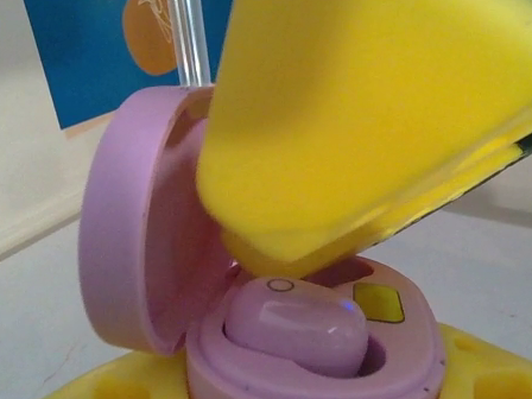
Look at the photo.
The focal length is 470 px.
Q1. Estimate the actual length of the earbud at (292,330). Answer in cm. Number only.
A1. 2.0

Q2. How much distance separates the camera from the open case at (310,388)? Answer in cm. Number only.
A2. 5.6

